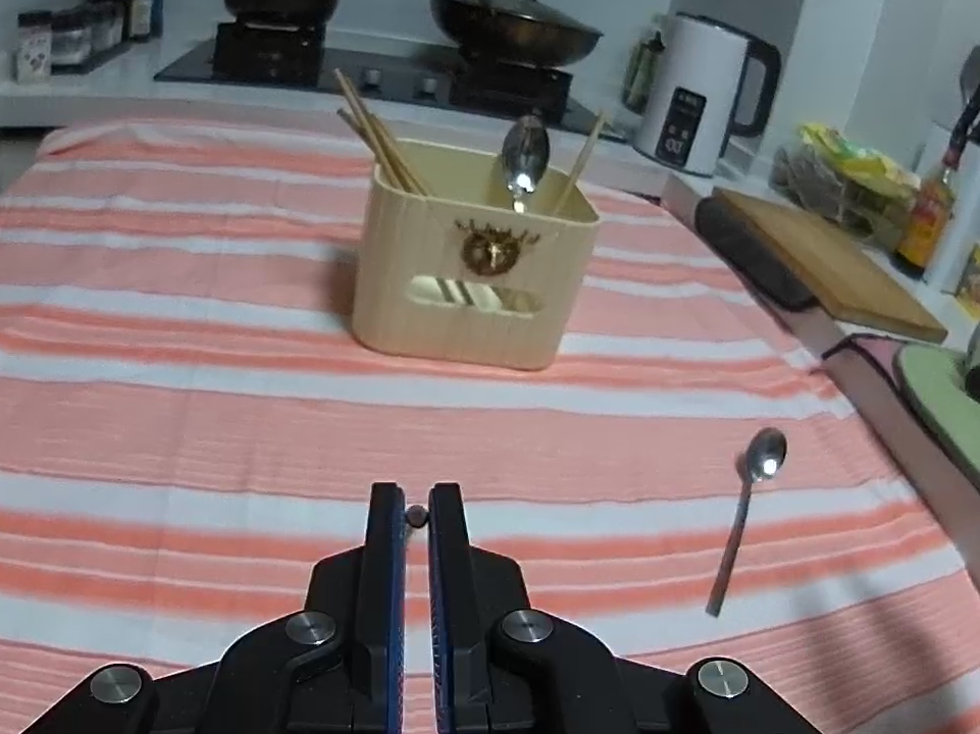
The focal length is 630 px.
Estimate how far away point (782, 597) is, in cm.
32.0
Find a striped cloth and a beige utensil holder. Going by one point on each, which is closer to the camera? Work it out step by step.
Striped cloth: at (111, 429), depth ≈ 35.0 cm
Beige utensil holder: at (463, 277), depth ≈ 43.1 cm
Depths: 35.0 < 43.1
Answer: striped cloth
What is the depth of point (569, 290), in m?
0.444
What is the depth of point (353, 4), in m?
1.237
